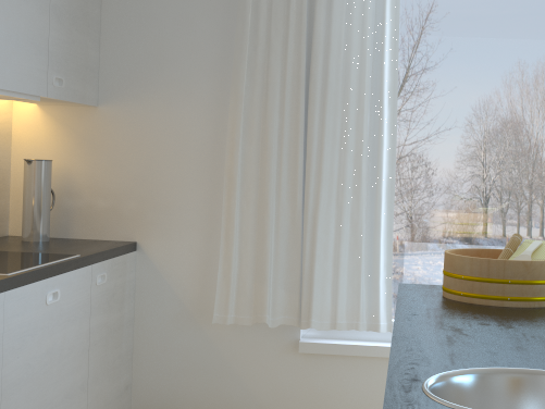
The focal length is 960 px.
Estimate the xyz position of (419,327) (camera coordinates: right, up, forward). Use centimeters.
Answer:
(36, -31, 236)

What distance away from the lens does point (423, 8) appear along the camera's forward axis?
4287mm

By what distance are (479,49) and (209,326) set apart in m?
1.74

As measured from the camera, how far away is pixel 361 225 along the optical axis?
4.17 m

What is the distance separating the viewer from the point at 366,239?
422 centimetres

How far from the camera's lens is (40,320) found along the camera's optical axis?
132 inches

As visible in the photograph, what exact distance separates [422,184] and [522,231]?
0.50 metres

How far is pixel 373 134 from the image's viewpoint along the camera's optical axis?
4.21 metres

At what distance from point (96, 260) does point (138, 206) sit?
0.58 metres

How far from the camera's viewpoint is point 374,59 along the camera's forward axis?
4213 mm

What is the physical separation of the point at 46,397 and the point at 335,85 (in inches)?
69.0

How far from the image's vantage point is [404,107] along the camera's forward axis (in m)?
4.32

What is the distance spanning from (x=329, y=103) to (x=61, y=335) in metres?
1.48

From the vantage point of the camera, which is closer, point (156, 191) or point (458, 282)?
point (458, 282)

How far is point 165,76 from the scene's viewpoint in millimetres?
4378

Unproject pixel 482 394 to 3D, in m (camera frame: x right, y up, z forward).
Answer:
(0.41, -0.38, 1.88)

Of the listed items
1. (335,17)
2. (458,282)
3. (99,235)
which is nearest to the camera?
(458,282)

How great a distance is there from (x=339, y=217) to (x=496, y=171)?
749 millimetres

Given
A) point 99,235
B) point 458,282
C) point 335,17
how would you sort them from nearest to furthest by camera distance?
point 458,282
point 335,17
point 99,235

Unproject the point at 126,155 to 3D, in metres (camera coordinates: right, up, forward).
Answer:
(-0.65, 0.22, 4.42)

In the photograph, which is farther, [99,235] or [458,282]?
[99,235]

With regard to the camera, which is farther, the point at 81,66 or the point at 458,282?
the point at 81,66

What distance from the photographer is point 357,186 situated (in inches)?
164
